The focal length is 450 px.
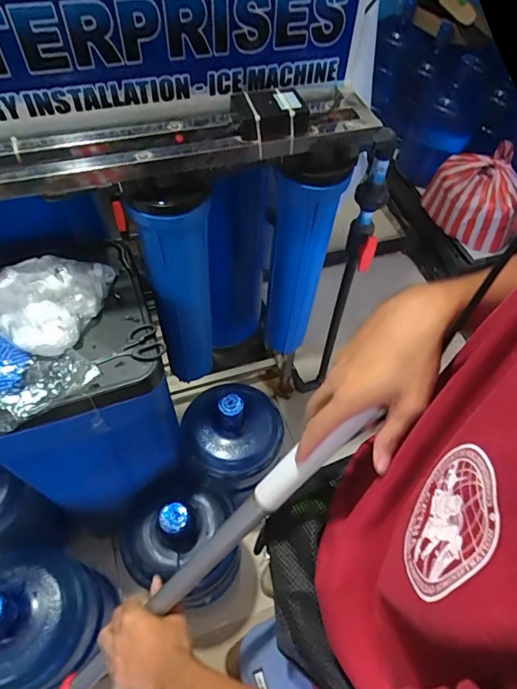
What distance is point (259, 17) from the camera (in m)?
0.59

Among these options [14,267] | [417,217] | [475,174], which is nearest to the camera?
[14,267]

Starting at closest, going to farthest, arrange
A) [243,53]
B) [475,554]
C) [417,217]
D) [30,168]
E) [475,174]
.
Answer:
[475,554] < [30,168] < [243,53] < [475,174] < [417,217]

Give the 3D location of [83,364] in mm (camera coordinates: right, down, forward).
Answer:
(-260, 30, 675)

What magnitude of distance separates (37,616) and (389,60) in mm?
2155

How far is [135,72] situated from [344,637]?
0.69m

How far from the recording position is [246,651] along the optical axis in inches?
24.87

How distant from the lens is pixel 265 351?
1.52m

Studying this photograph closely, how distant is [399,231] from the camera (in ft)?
6.29

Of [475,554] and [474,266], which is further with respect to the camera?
[474,266]

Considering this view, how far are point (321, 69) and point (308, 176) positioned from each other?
16.0 cm

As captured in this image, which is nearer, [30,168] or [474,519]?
[474,519]

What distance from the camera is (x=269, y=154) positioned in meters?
0.63

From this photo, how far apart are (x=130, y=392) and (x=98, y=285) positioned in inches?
7.32

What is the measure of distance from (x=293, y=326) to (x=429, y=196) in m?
1.07

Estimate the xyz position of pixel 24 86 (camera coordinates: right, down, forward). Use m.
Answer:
(-0.292, -0.323, 0.568)

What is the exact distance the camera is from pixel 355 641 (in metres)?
0.37

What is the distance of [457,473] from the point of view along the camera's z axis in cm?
23.5

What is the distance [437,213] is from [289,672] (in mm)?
1591

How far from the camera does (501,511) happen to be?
19.1 centimetres

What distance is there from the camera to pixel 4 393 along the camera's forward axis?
2.086 ft

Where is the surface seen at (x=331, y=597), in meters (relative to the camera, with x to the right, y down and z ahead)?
(0.065, 0.222, 0.390)
